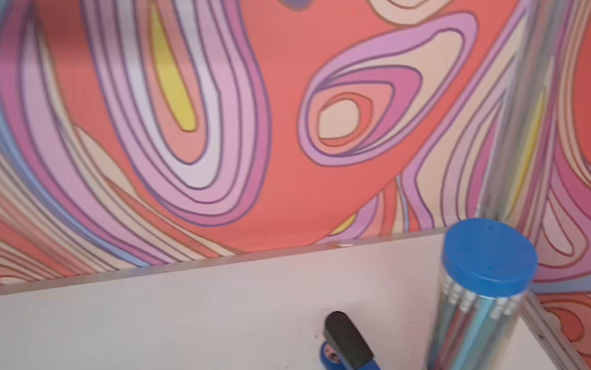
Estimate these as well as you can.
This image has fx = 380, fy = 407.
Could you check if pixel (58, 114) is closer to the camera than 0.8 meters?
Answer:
Yes
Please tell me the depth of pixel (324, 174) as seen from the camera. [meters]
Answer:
0.575 meters, roughly.
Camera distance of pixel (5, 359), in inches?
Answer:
That's 19.0 inches.
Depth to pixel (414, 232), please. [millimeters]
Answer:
Looks like 635 millimeters.
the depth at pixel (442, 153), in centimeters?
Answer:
57.2 centimeters or so.
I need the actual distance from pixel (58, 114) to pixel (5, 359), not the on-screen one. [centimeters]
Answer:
Approximately 26.2 centimeters.
